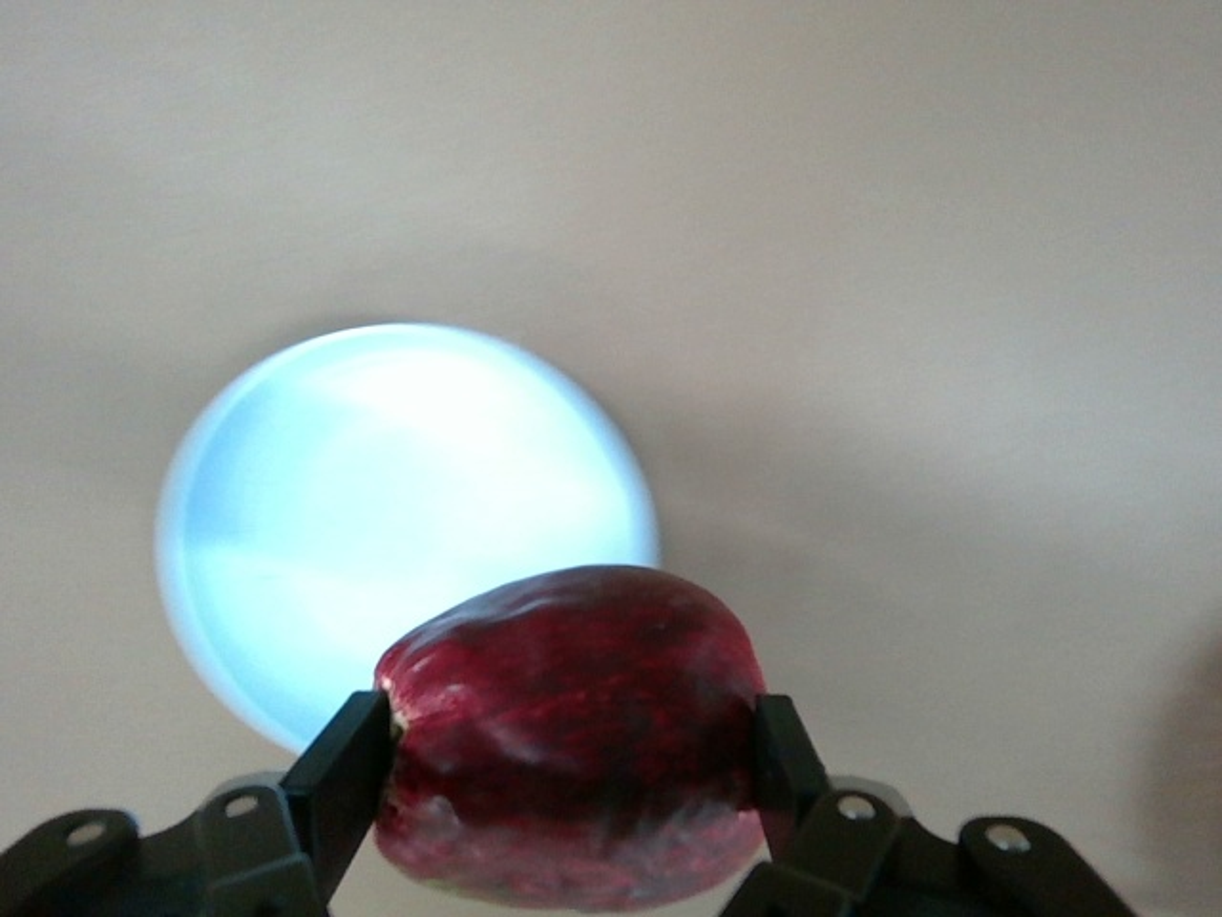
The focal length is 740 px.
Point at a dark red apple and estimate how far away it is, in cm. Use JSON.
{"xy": [575, 705], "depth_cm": 12.9}
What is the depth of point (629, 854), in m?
0.127
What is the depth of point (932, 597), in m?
0.356
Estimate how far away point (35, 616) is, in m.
0.327
